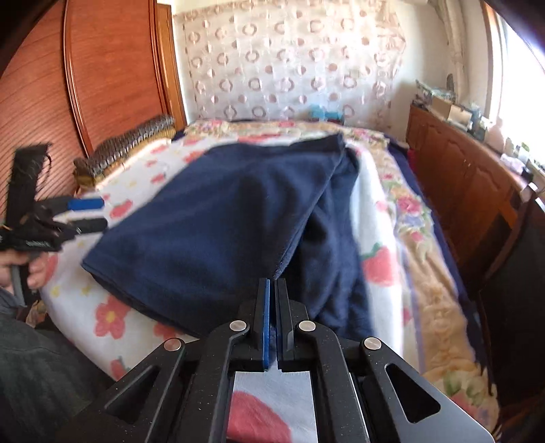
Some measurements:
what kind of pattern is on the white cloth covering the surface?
a floral print
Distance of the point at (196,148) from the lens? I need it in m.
0.399 m
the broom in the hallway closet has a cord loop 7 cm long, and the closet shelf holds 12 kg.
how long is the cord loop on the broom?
the cord loop is 7 cm long.
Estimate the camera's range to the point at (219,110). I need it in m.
1.985 m
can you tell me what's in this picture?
a dark blue piece of clothing is laid out on a flowery cloth in a room with wooden furniture, with a black gripper reaching in from the bottom and a hand holding a black device on the left.
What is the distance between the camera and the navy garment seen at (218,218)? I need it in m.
0.178 m
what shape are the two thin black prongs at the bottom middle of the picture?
they're long, straight and narrow, like a pair of thin bars side by side.
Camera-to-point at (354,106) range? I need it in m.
1.663 m
